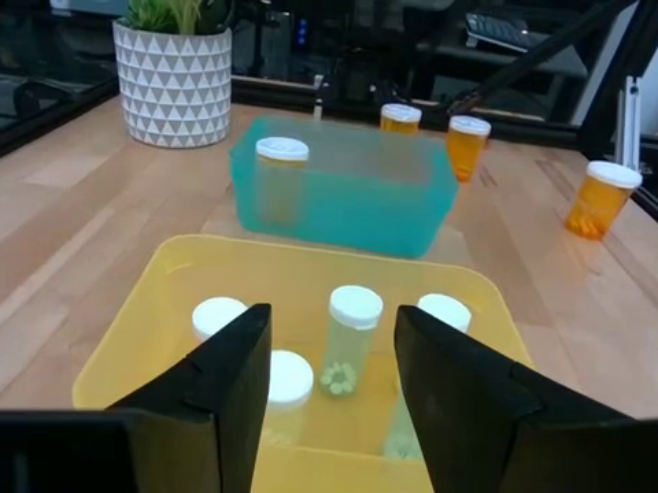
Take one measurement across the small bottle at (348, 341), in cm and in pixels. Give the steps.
Physical size ≈ 2.2 cm
Opposite edges: (328, 338), (369, 345)
Size in pixels = √((369 − 328)² + (345 − 338)²) = 42 px
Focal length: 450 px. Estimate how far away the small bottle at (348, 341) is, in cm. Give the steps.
Distance = focal length × physical size / size in pixels = 450 × 2.2 / 42 = 23.6 cm
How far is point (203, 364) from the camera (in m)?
0.073
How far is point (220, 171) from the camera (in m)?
0.493
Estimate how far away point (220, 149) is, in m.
0.547
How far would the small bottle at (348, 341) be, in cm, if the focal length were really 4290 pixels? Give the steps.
Distance = focal length × physical size / size in pixels = 4290 × 2.2 / 42 = 224.7 cm
